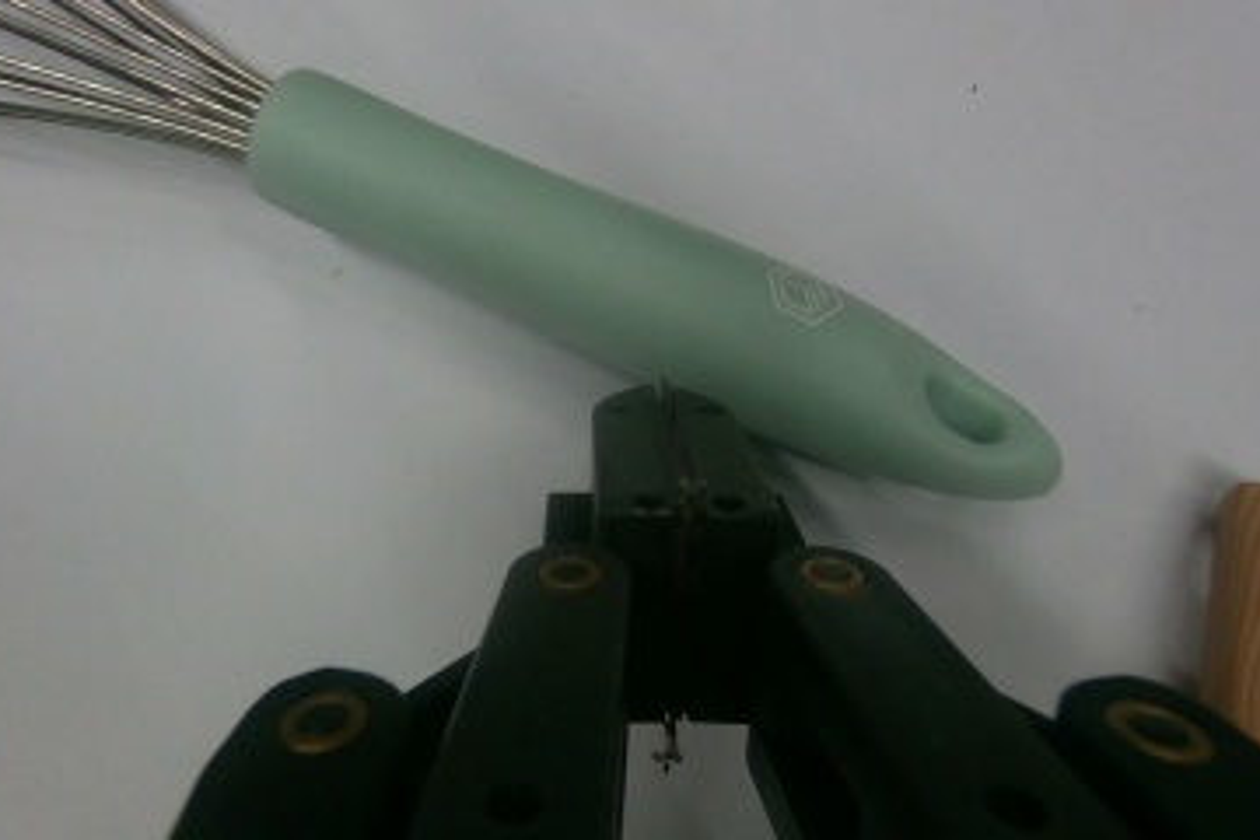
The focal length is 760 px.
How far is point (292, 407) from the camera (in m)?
0.125
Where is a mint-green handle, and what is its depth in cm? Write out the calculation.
Position in the image: (677, 306)
Edges: (259, 116), (1056, 477)
Apparent span = √((1056 - 259)² + (477 - 116)²) = 875 px
True span ≈ 12.6 cm
Depth = focal length · true span / apparent span = 760 · 12.6 / 875 = 10.9 cm
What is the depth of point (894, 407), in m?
0.105
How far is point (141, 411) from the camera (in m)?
0.125
